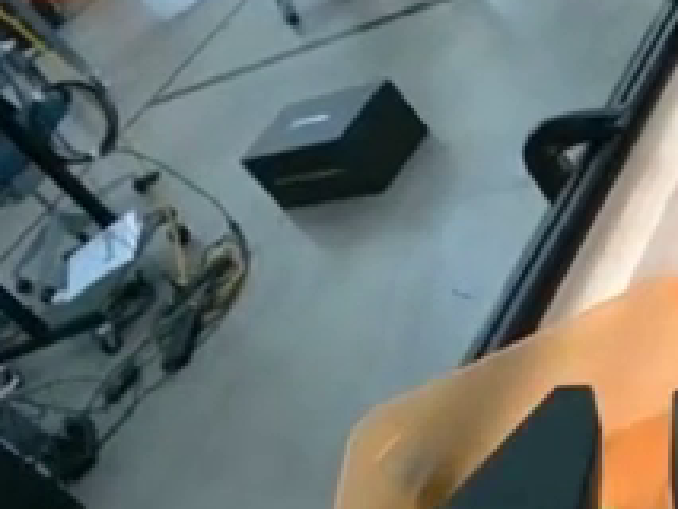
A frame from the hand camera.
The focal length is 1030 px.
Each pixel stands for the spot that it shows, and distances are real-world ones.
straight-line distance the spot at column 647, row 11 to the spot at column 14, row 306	7 ft
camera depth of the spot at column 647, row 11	9 ft
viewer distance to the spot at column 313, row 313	9 ft
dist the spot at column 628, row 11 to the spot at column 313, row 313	4 ft
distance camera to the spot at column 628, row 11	9 ft
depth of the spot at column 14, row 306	11 ft
